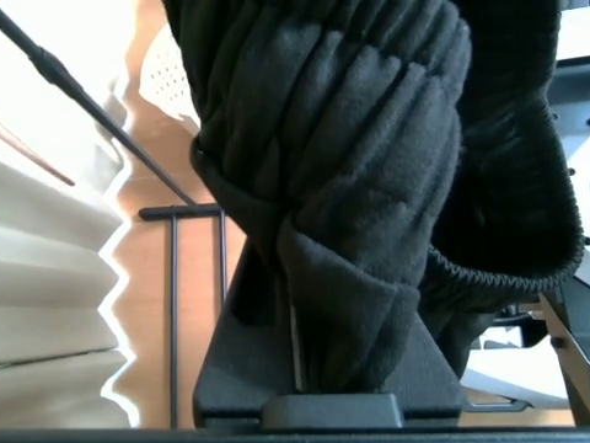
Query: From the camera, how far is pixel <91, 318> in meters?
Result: It's roughly 1.188 m from the lens.
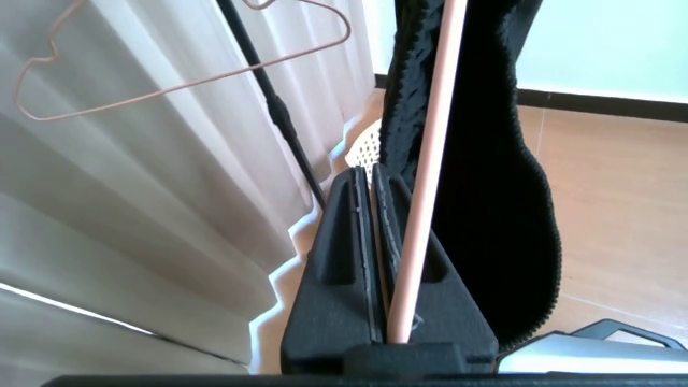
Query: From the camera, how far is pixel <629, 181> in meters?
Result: It's roughly 1.273 m from the lens.
